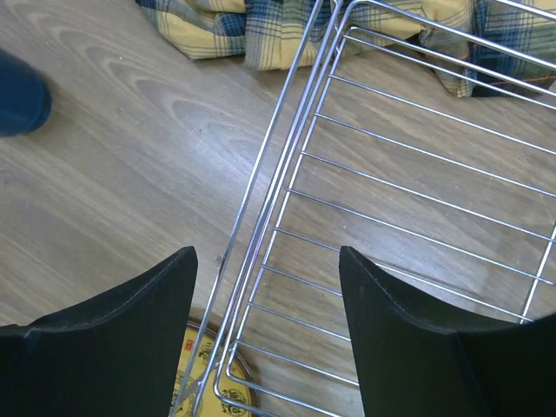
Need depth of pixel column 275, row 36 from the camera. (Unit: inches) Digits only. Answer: 9.5
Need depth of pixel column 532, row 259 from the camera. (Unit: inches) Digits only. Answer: 10.8
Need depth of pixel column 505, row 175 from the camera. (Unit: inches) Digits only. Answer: 10.8
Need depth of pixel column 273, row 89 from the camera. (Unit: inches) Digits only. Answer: 11.0
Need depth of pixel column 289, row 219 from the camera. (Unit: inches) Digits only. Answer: 11.0
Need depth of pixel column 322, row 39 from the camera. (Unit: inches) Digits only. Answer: 9.1
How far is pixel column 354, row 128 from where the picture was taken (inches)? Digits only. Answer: 10.5
